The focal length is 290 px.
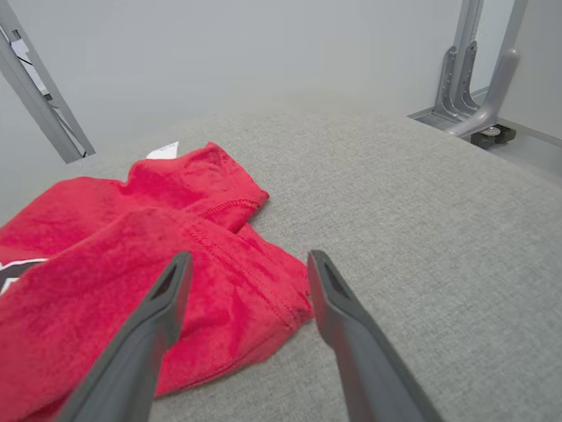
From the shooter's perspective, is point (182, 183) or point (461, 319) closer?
point (461, 319)

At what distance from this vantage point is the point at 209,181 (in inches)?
7.98

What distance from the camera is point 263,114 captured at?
34.2cm

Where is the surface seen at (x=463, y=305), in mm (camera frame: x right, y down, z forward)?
(87, 45, 150)

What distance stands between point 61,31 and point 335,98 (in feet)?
1.595

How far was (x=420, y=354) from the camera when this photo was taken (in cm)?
13.4

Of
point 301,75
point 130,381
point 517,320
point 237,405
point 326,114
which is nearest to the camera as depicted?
point 130,381

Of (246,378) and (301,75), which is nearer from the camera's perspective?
(246,378)

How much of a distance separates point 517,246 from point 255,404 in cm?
16.0

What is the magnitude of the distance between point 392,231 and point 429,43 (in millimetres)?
786

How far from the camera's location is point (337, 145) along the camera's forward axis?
0.260 metres

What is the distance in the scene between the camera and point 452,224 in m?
0.187

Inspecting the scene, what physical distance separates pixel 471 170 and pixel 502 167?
2.2cm

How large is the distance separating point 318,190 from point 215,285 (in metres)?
0.107

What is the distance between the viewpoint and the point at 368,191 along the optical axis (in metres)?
0.210

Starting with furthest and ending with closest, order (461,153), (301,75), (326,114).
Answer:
(301,75) → (326,114) → (461,153)

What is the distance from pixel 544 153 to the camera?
812mm

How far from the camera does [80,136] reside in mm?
550

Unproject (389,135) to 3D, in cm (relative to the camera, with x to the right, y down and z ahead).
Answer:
(9.3, -6.6, 26.6)

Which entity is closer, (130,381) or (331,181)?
(130,381)

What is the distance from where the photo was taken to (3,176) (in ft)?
1.690

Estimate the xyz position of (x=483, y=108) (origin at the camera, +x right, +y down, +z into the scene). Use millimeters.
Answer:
(531, -271, 821)

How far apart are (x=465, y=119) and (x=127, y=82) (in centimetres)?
85.3
